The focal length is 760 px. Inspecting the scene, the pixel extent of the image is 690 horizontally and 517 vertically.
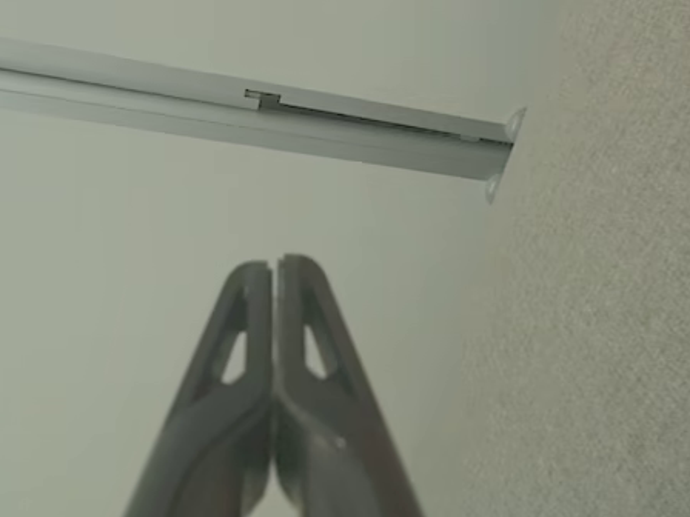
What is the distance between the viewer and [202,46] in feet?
2.288

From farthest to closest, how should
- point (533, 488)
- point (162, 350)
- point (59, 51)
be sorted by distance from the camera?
point (162, 350)
point (59, 51)
point (533, 488)

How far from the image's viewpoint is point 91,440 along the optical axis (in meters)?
0.935

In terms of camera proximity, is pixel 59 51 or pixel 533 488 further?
pixel 59 51

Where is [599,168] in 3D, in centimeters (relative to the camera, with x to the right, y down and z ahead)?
(9.9, -3.6, 31.1)

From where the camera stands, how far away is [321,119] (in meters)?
0.756

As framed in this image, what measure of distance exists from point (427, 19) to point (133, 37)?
0.899 feet

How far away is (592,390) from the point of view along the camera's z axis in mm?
287

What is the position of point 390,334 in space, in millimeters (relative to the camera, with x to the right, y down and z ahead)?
(49, 87, 889)

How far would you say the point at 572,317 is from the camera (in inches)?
12.19

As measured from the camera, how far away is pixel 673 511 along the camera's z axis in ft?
0.767

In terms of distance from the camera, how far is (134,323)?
852mm

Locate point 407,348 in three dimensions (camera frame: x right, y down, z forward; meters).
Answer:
(0.069, 0.104, 0.903)

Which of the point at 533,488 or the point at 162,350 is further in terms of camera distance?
the point at 162,350

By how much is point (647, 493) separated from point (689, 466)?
21 millimetres

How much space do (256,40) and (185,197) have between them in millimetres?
181

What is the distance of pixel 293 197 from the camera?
31.06 inches

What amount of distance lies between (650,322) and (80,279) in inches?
26.72

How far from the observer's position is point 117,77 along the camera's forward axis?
70.5cm

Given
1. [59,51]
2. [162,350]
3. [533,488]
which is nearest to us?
[533,488]

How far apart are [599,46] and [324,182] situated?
0.470m
